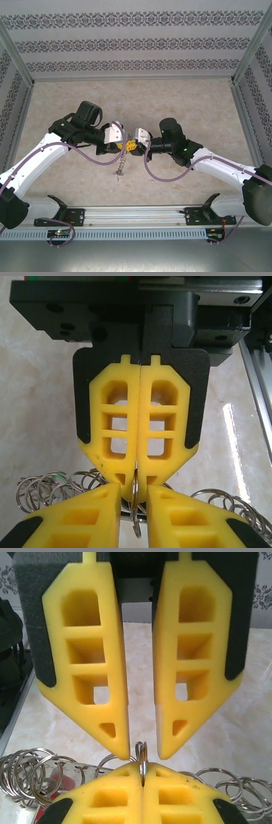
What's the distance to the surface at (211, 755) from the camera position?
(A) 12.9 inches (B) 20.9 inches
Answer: (A) 12.9 inches
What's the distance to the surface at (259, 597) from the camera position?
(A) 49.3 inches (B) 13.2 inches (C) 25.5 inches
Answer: (C) 25.5 inches
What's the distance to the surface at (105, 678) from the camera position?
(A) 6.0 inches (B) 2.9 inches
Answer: (B) 2.9 inches
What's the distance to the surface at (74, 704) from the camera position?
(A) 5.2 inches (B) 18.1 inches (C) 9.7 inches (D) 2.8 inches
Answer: (D) 2.8 inches
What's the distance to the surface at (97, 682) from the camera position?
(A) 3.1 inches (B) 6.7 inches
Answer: (A) 3.1 inches
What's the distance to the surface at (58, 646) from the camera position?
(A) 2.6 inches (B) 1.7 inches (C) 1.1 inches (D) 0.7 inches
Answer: (A) 2.6 inches
